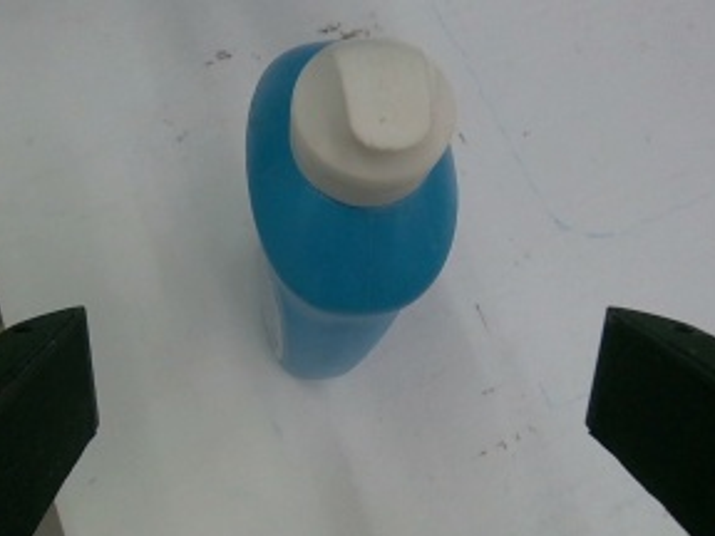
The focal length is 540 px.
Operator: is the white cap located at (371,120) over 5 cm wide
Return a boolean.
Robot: false
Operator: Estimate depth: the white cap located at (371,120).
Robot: I'd say 9.4 cm.
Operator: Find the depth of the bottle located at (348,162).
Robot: It's about 10.0 cm away.
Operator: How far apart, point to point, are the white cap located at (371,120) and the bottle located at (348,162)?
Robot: About 0.9 cm, straight-line.
